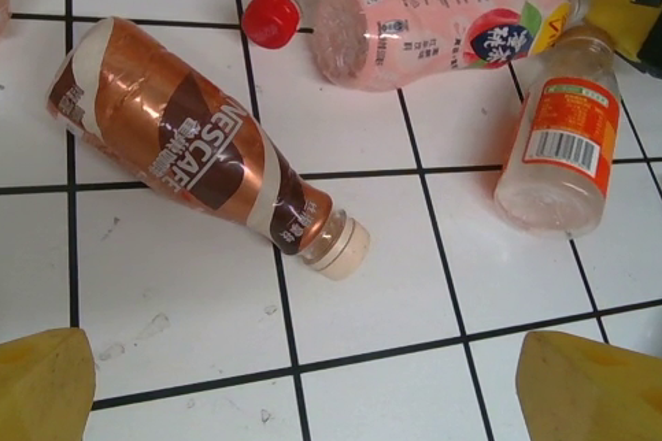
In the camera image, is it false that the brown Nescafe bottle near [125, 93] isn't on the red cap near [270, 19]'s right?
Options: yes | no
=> no
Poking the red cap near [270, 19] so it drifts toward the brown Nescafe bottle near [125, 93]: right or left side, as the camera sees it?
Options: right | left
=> right
